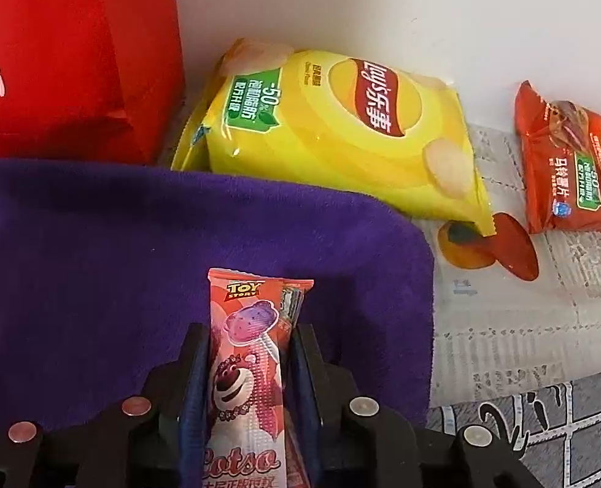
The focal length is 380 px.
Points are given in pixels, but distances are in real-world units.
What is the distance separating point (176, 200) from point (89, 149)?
0.06 metres

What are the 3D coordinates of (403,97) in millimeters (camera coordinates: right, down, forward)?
(64, -88, 214)

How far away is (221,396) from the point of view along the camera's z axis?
0.303 feet

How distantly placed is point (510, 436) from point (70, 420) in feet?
0.68

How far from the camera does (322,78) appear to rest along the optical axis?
0.673ft

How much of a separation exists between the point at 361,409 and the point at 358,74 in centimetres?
19.5

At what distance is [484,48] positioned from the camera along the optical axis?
234mm

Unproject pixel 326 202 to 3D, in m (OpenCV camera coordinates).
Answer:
(0.012, -0.019, 0.175)

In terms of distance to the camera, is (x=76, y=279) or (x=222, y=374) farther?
(x=76, y=279)

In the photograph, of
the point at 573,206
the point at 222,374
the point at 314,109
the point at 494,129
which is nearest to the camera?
the point at 222,374

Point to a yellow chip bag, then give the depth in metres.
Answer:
(344, 127), 0.194 metres

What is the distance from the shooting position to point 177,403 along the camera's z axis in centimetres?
7.7

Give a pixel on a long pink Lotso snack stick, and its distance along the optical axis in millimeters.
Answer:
(245, 409), 89 millimeters

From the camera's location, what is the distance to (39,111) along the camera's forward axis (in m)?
0.14

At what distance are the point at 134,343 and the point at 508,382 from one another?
0.617ft

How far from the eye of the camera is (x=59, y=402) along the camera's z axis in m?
0.13

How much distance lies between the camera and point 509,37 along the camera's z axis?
0.22 metres

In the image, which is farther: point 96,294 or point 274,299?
point 96,294

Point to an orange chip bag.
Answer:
(590, 178)

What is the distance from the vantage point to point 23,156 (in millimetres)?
167
